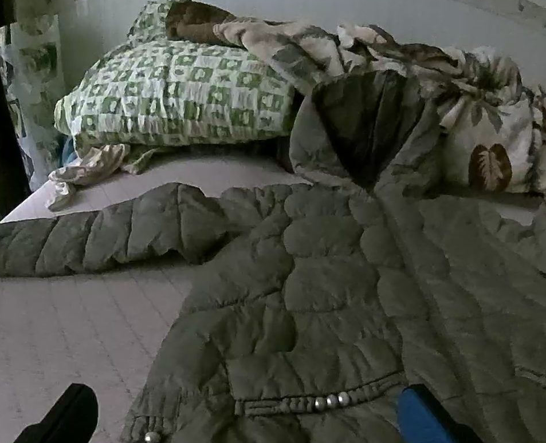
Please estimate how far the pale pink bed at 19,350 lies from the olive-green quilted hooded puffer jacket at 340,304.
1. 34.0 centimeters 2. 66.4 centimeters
1
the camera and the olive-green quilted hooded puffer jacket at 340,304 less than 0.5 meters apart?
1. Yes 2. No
1
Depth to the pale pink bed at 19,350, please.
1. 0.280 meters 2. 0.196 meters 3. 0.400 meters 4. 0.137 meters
1
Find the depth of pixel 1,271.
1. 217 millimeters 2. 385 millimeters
2
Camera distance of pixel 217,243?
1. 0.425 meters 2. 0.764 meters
1
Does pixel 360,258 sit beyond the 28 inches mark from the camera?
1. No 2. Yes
1
